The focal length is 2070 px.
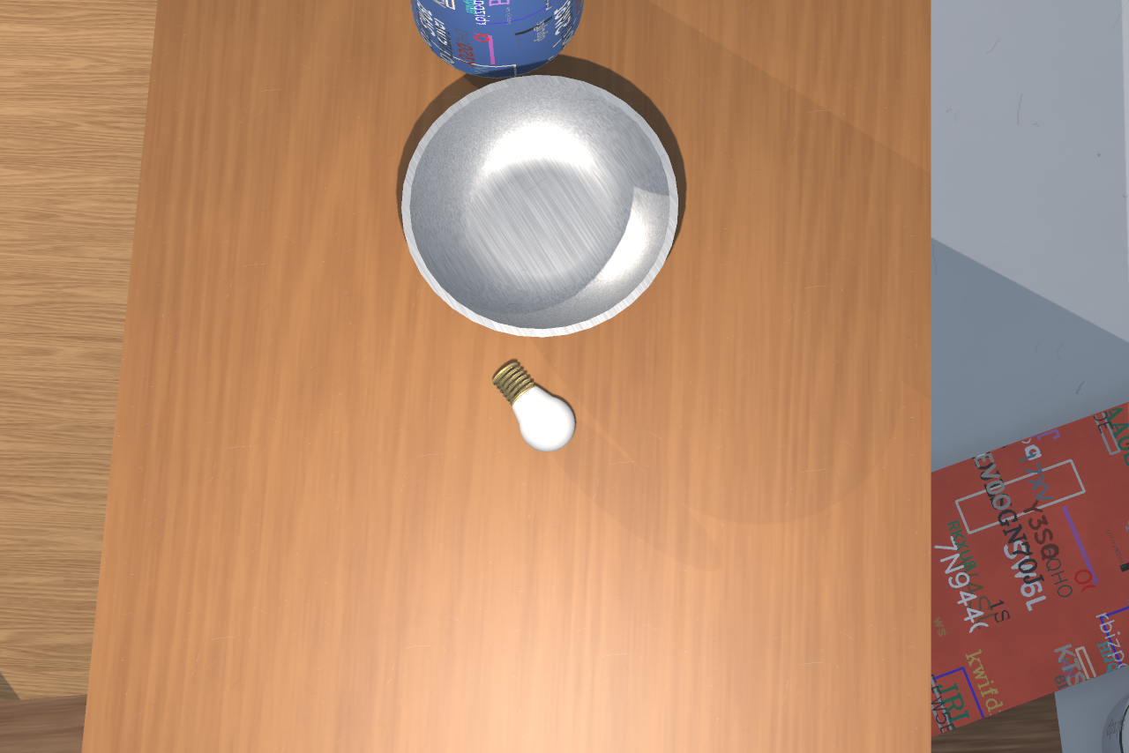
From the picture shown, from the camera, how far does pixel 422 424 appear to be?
2.472 feet

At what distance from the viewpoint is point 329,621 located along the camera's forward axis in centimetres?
73.6

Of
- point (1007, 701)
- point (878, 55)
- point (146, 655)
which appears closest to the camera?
point (146, 655)

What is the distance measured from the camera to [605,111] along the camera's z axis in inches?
29.96

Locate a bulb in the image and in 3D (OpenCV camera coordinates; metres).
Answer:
(535, 410), at (-0.010, 0.012, 0.735)

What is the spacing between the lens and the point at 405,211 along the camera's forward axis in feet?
2.451

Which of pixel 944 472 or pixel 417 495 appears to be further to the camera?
pixel 944 472

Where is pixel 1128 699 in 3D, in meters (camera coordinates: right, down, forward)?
(0.298, 0.171, 1.091)

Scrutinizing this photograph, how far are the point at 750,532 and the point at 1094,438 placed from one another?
46.6 cm

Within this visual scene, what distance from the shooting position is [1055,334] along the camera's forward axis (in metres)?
1.175

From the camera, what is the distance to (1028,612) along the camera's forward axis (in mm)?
1125

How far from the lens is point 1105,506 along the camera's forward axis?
3.736 feet

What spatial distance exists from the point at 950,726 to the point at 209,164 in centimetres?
54.5

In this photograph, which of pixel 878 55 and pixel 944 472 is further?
pixel 944 472

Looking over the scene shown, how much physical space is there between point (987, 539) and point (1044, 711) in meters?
0.098

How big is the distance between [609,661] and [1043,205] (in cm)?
56.8

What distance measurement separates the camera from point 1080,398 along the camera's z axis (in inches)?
45.90

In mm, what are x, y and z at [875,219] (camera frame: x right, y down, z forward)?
(116, -58, 772)
